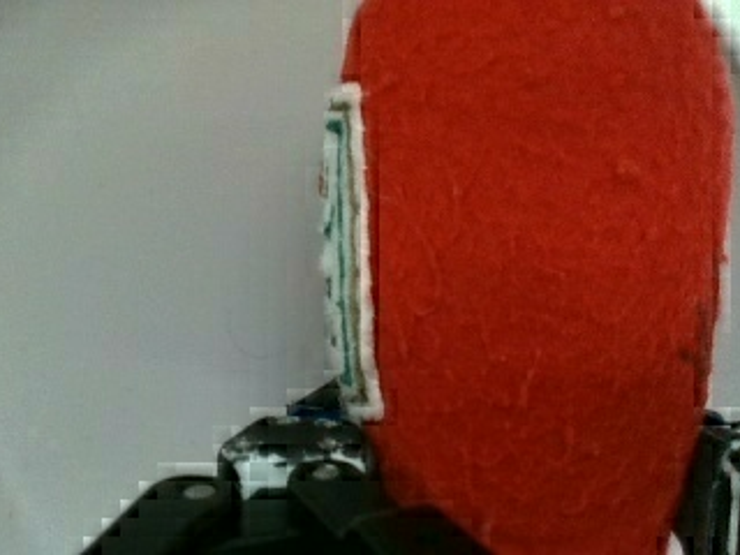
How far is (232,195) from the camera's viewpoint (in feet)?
0.601

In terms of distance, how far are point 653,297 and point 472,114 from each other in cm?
3.9

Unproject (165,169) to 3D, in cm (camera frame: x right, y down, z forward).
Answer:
(-5.3, -2.8, 18.2)

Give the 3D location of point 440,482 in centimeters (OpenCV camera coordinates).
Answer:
(1.1, 3.3, 11.5)

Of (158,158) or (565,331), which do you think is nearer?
(565,331)

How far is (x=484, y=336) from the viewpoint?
109 mm

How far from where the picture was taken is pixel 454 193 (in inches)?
4.19

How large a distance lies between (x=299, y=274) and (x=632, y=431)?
96 millimetres

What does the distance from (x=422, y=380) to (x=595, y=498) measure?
0.114ft

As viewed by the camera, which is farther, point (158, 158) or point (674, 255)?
point (158, 158)

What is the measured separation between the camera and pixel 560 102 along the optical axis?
0.106m

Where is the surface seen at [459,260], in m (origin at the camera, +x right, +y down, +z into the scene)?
(0.013, -0.003, 0.107)

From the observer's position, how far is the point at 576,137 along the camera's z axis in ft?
0.349

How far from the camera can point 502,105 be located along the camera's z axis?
0.106m

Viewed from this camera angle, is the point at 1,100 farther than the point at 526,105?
Yes

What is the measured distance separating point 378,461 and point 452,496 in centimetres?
1.3

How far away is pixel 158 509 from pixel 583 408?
0.211 ft

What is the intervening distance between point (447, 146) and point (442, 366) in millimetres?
33

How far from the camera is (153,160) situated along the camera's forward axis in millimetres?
181

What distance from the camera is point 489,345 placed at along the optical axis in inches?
4.29

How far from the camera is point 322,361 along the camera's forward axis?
18.8 centimetres
